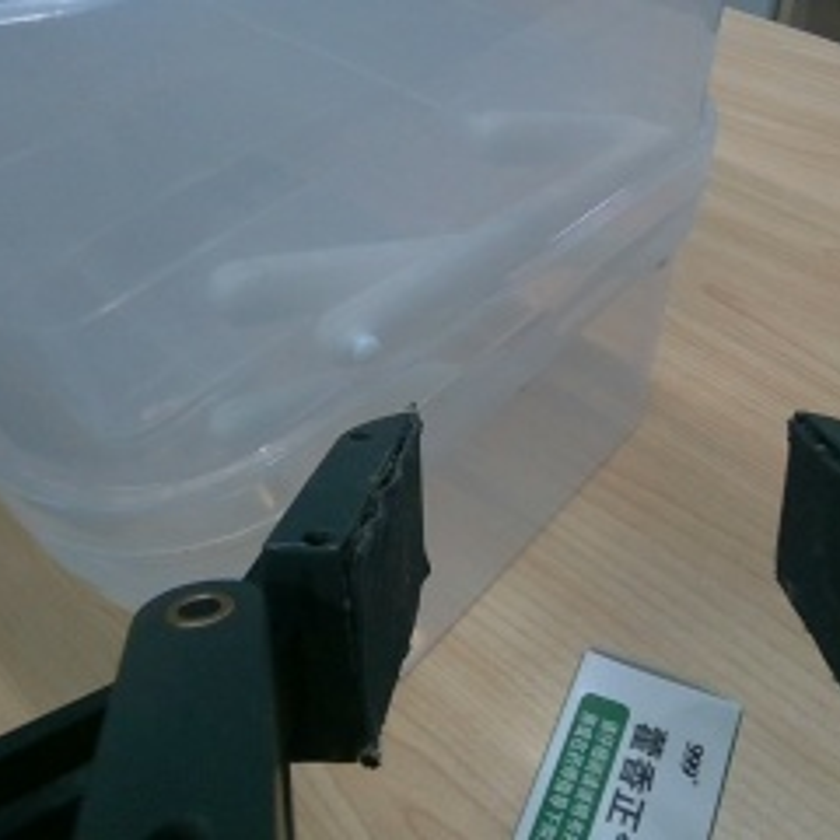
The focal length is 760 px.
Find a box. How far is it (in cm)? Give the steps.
Position in the image: (631, 750)
Edge pixels: (552, 742), (719, 804)
Apparent size = √((719 - 552)² + (804 - 742)²) = 178 px
Real size ≈ 2.7 cm
Depth = focal length × real size / apparent size = 760 × 2.7 / 178 = 11.5 cm
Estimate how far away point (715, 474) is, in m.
0.265
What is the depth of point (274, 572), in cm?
7.2
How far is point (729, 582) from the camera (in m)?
0.239
